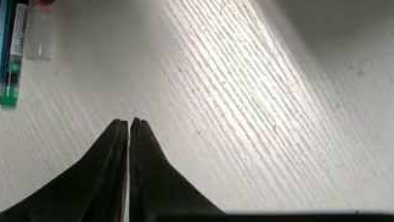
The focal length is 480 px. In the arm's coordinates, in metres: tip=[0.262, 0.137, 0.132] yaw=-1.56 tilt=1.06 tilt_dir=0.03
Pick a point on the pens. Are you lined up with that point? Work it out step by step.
Pens: at (7, 41)
Where the gripper would land, going straight down: (145, 144)
Gap right in the picture ≈ -0.079 m
Gap up in the picture ≈ 0.058 m
Picture right, in the arm's axes = (cos(yaw), sin(yaw)) = (cos(-1.56), sin(-1.56)) = (0.011, -1.000)
Picture up, in the arm's axes = (-sin(yaw), cos(yaw)) = (1.000, 0.011)
Move = gap right × picture right + gap up × picture up = -0.079 × (0.011, -1.000) + 0.058 × (1.000, 0.011) = (0.057, 0.080) m
Target = tip + move = (0.262, 0.137) + (0.057, 0.080) = (0.319, 0.217) m
Length of the move = √(0.057² + 0.080²) = 0.098 m
Lined up (within 0.02 m)? 0.098 ≥ 0.02, so no
